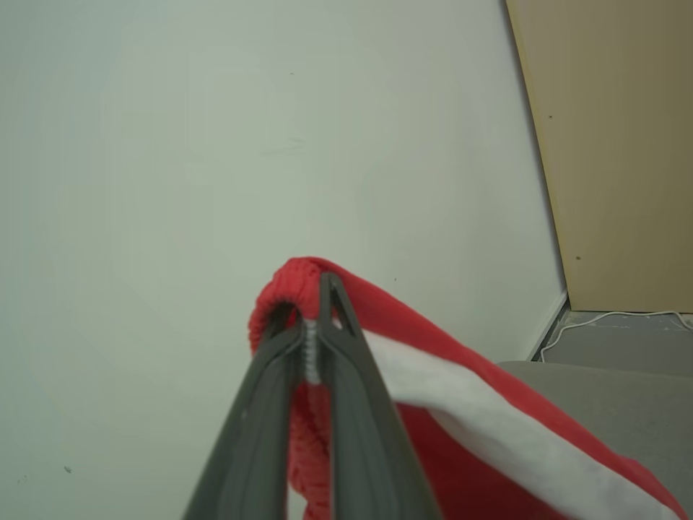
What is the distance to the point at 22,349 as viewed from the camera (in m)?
0.255

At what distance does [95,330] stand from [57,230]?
96mm

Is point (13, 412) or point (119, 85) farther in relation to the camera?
point (119, 85)

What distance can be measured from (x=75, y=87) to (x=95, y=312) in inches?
8.05

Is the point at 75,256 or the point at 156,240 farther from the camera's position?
the point at 156,240

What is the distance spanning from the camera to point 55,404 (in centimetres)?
26.6

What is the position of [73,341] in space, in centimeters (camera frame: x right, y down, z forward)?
(-24.4, 7.2, 28.1)

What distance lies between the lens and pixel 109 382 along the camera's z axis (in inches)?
11.86

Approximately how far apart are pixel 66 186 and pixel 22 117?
0.222 feet

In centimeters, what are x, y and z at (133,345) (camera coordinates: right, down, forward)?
(-20.9, 8.4, 31.8)

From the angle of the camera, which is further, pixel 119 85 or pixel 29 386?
pixel 119 85

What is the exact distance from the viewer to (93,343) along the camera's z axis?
0.963 ft

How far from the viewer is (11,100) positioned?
26.1 centimetres

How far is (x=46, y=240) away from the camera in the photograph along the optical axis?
276 mm

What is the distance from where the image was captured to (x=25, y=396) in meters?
0.252

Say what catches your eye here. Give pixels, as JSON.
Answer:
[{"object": "gathered waistband", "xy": [285, 288]}]

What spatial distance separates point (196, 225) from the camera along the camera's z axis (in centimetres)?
36.4

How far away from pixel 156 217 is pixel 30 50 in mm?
173
